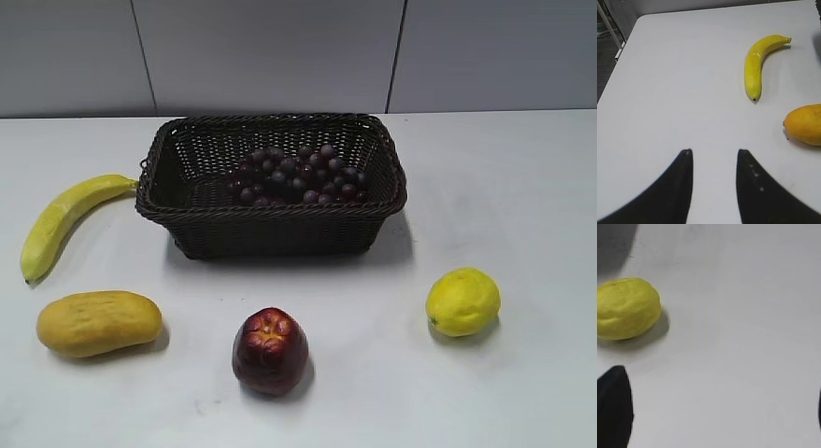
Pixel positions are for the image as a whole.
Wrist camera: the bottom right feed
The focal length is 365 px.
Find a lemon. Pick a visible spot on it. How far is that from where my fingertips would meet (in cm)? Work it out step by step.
Where the fingertips would meet: at (728, 394), depth: about 12.1 cm
Lemon: at (621, 307), depth: about 35.9 cm
Forward = object depth - fingertip depth = 35.9 - 12.1 = 23.8 cm
Right of the fingertips: about -10.7 cm
Down from the fingertips: about -3.5 cm
Straight-line distance = sqrt(forward^2 + right^2 + down^2) = sqrt(23.8^2 + (-10.7)^2 + (-3.5)^2) = 26.3 cm
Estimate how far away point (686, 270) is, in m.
0.473
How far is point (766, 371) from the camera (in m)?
0.388
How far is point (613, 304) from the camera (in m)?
0.357
